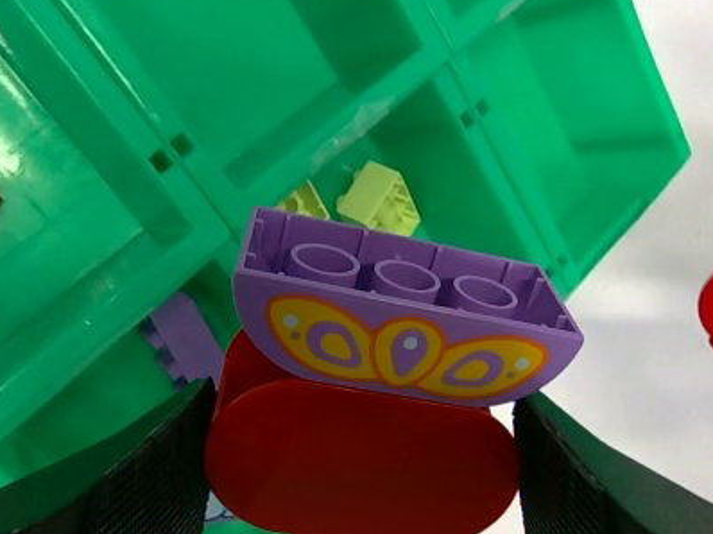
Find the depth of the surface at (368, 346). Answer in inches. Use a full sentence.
From where the picture was taken, the surface at (368, 346) is about 4.6 inches away.
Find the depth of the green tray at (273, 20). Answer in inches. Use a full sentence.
From where the picture was taken, the green tray at (273, 20) is about 13.4 inches away.
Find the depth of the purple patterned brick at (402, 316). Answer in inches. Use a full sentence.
From where the picture was taken, the purple patterned brick at (402, 316) is about 4.4 inches away.
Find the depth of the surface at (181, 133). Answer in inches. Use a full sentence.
From where the picture was taken, the surface at (181, 133) is about 9.8 inches away.
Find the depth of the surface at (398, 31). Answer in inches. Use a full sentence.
From where the picture was taken, the surface at (398, 31) is about 11.7 inches away.
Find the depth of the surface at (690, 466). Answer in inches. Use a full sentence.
From where the picture was taken, the surface at (690, 466) is about 21.7 inches away.
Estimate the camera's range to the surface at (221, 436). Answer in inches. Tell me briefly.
The surface at (221, 436) is at a depth of 5.1 inches.
